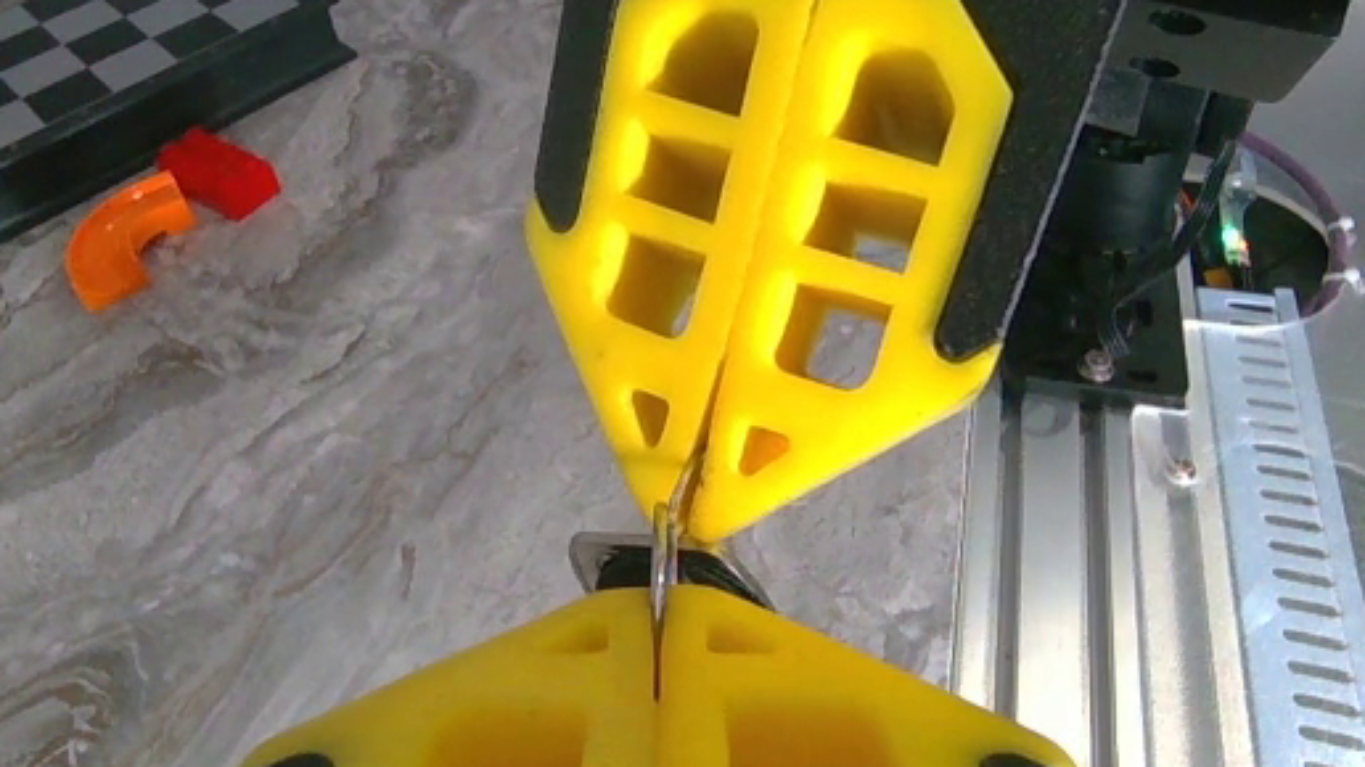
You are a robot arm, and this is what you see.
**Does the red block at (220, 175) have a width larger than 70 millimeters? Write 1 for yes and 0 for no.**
0

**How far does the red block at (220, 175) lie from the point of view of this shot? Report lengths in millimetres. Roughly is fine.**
546

